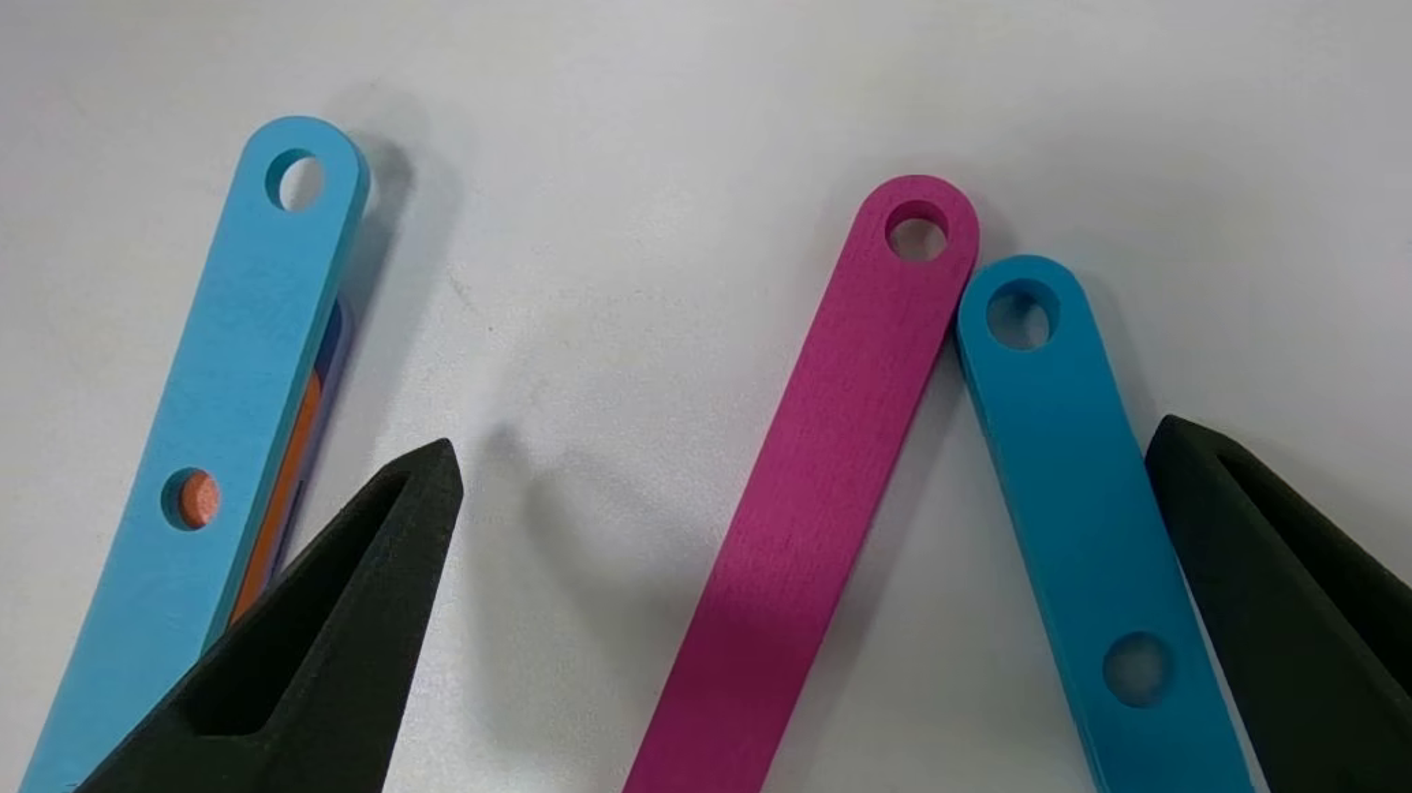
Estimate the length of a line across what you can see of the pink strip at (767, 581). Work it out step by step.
True span ≈ 1.8 cm
Edge pixels: (715, 560), (834, 608)
Span in the image = sqrt((834 - 715)^2 + (608 - 560)^2) = 128 px
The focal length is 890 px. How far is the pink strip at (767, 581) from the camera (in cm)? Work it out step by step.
Depth = focal length * true span / span in the image = 890 * 1.8 / 128 = 12.5 cm
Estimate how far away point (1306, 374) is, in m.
0.123
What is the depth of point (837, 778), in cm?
12.8
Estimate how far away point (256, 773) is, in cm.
7.4
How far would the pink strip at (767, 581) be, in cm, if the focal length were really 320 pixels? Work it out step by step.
Depth = focal length * true span / span in the image = 320 * 1.8 / 128 = 4.5 cm
